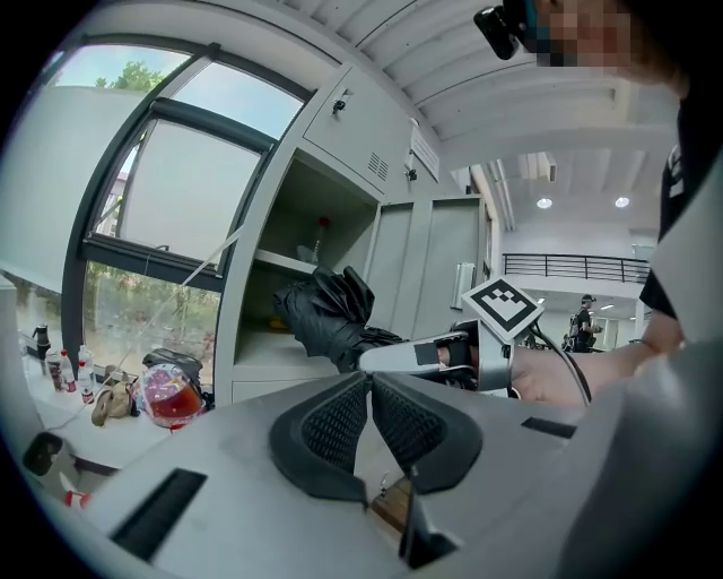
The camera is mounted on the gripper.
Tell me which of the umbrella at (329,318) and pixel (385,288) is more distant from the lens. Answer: pixel (385,288)
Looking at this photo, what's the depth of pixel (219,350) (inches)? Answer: 8.5
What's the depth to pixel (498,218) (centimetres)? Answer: 473.4
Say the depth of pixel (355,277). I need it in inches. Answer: 9.1
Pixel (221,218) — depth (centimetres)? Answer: 71.3
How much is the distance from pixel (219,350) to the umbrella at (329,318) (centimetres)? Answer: 19.6
